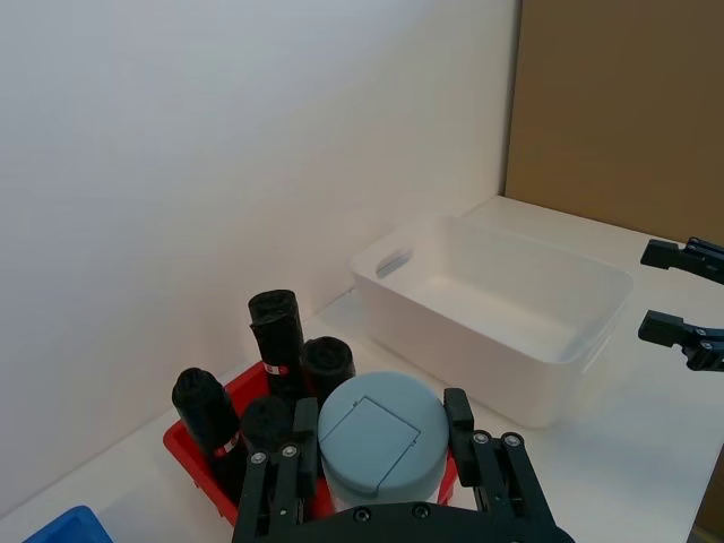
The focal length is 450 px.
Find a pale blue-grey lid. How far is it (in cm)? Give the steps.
Pixel: (382, 423)
Edges: (320, 440), (447, 434)
Size in pixels = √((447 − 320)² + (440 − 434)²) = 127 px
Physical size ≈ 4.6 cm
Distance from the camera = focal length × physical size / size in pixels = 450 × 4.6 / 127 = 16.3 cm
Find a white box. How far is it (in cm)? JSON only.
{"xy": [506, 316], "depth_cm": 61.8}
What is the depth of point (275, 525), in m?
0.129
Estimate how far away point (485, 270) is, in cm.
64.2
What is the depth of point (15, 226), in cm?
35.7
